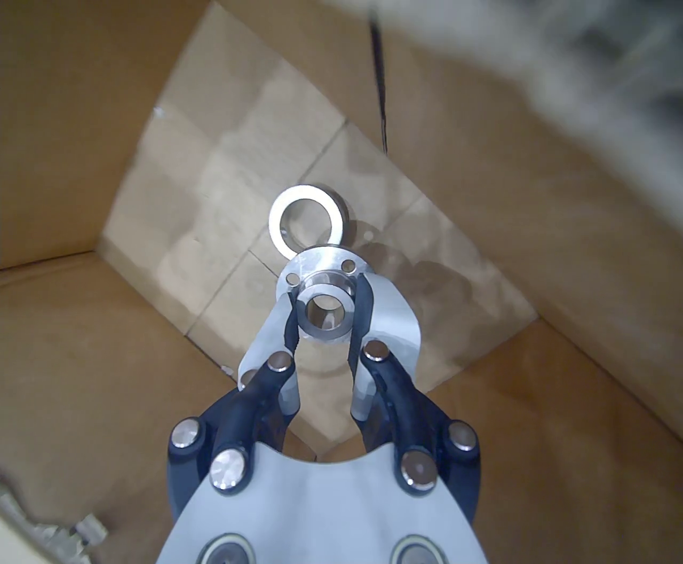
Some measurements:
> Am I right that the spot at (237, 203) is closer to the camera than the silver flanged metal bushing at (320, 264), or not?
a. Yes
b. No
b. No
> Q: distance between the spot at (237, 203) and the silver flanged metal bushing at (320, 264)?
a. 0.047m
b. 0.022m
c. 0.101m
c. 0.101m
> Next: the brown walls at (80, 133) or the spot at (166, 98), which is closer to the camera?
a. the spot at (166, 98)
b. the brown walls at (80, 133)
b. the brown walls at (80, 133)
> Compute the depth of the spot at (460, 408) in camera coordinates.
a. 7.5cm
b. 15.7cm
b. 15.7cm
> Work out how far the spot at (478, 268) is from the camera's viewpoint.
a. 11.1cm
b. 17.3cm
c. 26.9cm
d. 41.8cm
b. 17.3cm
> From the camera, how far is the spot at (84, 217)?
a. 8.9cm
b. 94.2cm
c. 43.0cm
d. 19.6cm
d. 19.6cm
